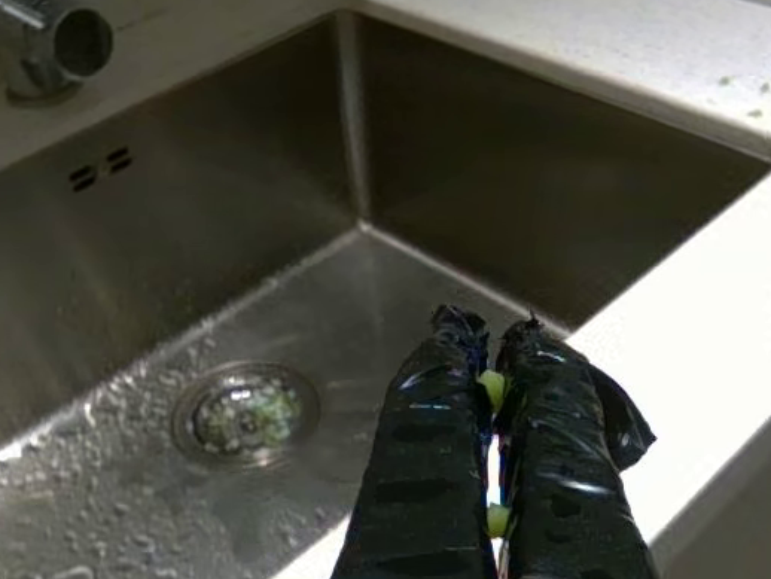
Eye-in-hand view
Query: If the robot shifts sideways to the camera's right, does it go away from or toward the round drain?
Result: Away from
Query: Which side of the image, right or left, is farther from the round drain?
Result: Right
